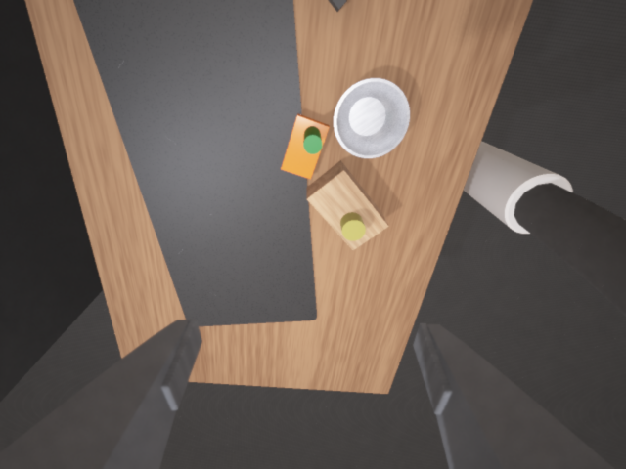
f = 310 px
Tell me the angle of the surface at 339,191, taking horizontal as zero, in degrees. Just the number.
0
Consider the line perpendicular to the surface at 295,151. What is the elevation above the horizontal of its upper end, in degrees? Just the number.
90
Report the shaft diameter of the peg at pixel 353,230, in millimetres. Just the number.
30
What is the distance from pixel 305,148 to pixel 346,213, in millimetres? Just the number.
108
